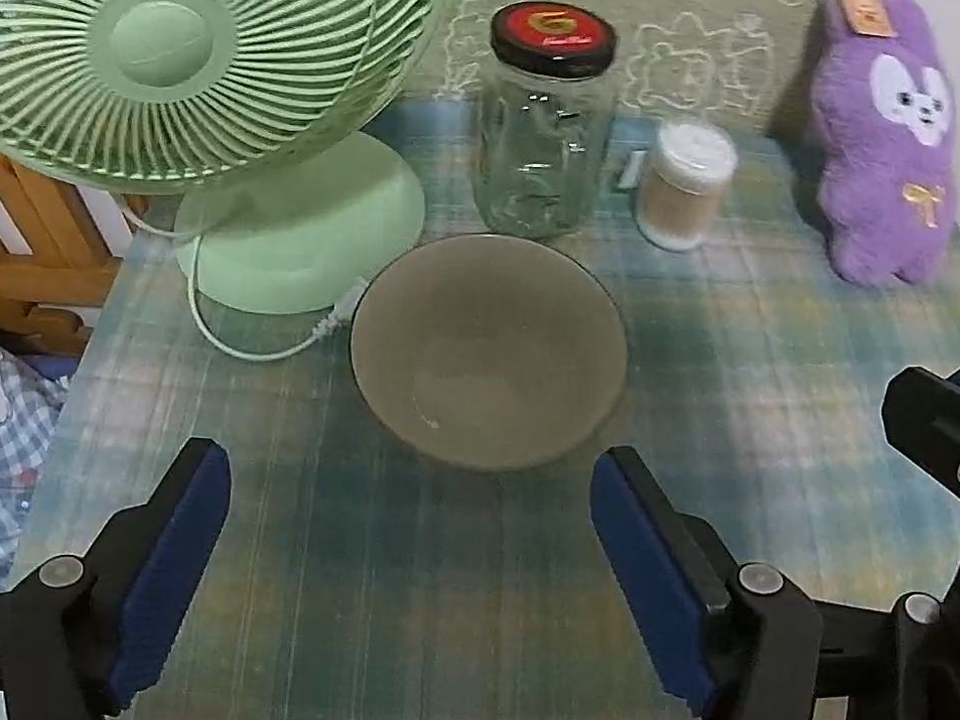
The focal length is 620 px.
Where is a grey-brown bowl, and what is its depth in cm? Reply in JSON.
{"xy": [490, 347], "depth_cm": 31.7}
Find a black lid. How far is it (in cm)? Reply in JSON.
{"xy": [553, 41], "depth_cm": 30.5}
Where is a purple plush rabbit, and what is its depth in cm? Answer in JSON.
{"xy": [887, 146], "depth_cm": 32.4}
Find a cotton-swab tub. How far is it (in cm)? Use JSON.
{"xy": [686, 186], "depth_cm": 35.1}
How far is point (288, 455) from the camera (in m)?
0.310
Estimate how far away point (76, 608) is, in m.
0.066
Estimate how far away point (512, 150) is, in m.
0.343
